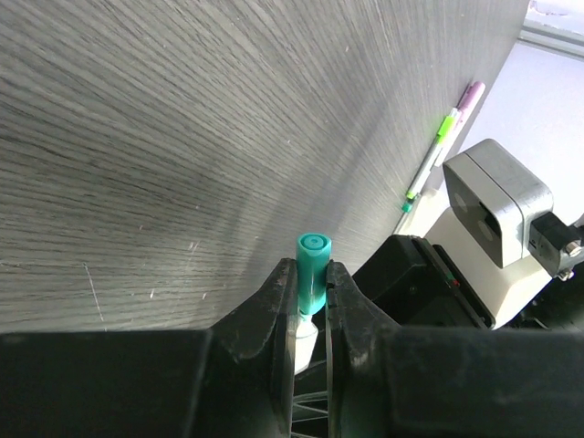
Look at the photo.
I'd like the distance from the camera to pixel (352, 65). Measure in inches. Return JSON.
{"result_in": 7.7}
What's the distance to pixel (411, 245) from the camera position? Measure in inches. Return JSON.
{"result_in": 7.4}
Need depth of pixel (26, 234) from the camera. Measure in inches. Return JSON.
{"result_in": 3.8}
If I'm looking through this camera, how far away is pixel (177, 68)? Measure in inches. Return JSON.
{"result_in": 4.3}
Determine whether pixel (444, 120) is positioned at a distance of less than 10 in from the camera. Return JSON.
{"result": false}
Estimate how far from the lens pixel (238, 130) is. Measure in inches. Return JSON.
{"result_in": 5.7}
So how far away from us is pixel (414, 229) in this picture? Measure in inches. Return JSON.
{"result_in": 19.9}
